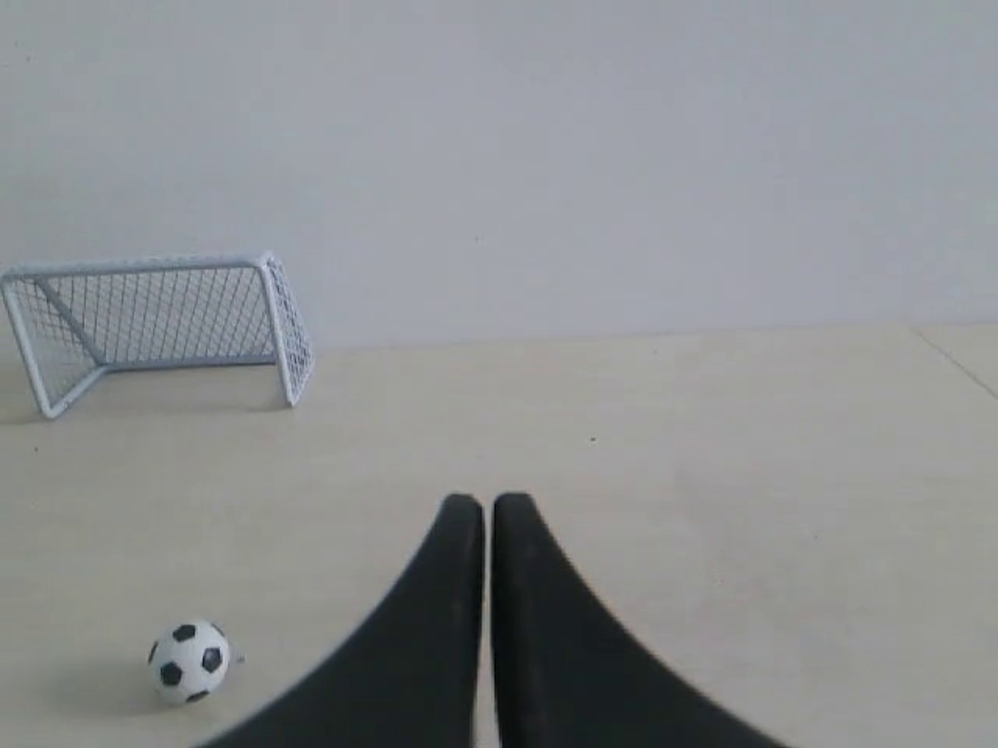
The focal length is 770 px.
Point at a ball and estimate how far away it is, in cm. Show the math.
Position in the image: (192, 663)
Endpoints: (178, 625), (204, 697)
Span in the image = √((204 - 178)² + (697 - 625)²) = 77 px
Actual span ≈ 3.4 cm
Distance from the camera = focal length × actual span / span in the image = 770 × 3.4 / 77 = 34.0 cm
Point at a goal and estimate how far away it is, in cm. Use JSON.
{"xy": [158, 320], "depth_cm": 66.8}
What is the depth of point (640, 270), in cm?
66.5
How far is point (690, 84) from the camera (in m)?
0.595
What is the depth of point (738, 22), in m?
0.575
